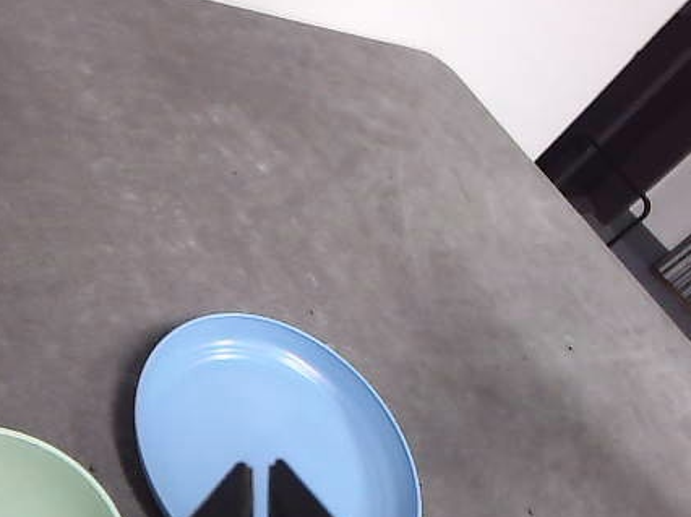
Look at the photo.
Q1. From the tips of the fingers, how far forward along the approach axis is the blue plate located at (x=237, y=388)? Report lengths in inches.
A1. 13.0 inches

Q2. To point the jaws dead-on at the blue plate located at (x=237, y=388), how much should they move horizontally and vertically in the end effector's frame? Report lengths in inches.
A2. 0.7 inches to the left, then 5.9 inches down

